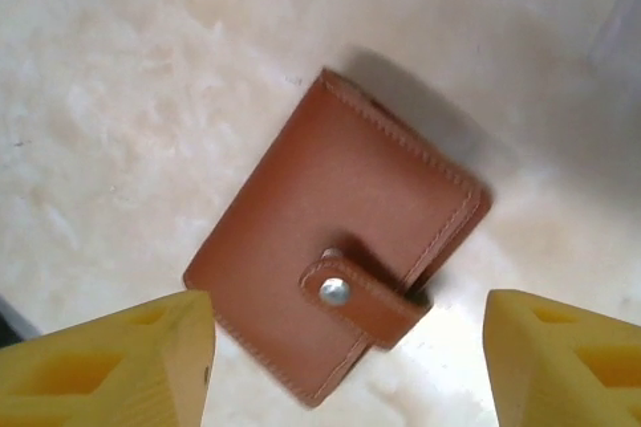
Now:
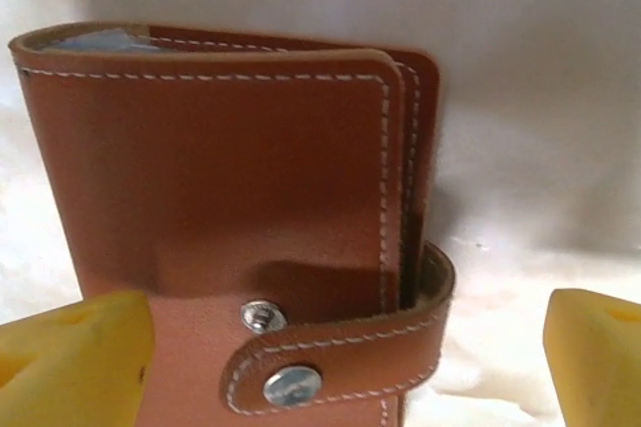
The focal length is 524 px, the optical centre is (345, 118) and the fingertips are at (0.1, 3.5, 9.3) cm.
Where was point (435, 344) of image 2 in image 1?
[402, 331]
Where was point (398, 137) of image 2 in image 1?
[460, 219]
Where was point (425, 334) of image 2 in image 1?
[402, 321]
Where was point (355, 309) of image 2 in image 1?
[382, 284]
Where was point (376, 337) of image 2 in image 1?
[383, 300]
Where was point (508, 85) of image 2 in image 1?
[516, 236]
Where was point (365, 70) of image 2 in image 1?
[467, 183]
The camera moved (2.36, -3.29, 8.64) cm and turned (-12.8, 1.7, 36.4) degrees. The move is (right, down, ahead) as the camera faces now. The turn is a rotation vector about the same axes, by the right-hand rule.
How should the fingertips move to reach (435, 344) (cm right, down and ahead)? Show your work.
In image 1: (402, 331)
Lens distortion: small
Without the rotation = (402, 331) rotated by (12.8, -1.7, -36.4) degrees = (459, 146)
Shift in y = 146 - 344 = -198 px
Pixels from centre = 146 - 118 = 28 px
Depth = (focal length * move down - pixels from centre * move ahead) / shift = (524 * (-3.29) - 28 * 8.64) / (-198) = (-1723.96 - 241.92) / (-198) = -1965.88 / (-198) = 9.9 cm
Right of the camera = (x - centre x) * depth / focal length = (435 - 345) * 9.9 / 524 = 1.7 cm
Down from the camera = (y - centre y) * depth / focal length = (344 - 118) * 9.9 / 524 = 4.3 cm
Offset = (right, down, depth) - fingertips = (1.7, 4.3, 9.9) - (0.1, 3.5, 9.3) = (1.6, 0.8, 0.6) cm
Between the fingers? yes
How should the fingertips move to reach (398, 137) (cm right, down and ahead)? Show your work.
In image 1: (460, 219)
Lens distortion: small
Without the rotation = (460, 219) rotated by (12.8, -1.7, -36.4) degrees = (446, 26)
Shift in y = 26 - 137 = -111 px
Pixels from centre = 26 - 118 = -92 px
Depth = (focal length * move down - pixels from centre * move ahead) / shift = (524 * (-3.29) - (-92) * 8.64) / (-111) = (-1723.96 - (-794.88)) / (-111) = -929.08 / (-111) = 8.4 cm
Right of the camera = (x - centre x) * depth / focal length = (398 - 345) * 8.4 / 524 = 0.8 cm
Down from the camera = (y - centre y) * depth / focal length = (137 - 118) * 8.4 / 524 = 0.3 cm
Offset = (right, down, depth) - fingertips = (0.8, 0.3, 8.4) - (0.1, 3.5, 9.3) = (0.7, -3.2, -0.9) cm
Between the fingers? no
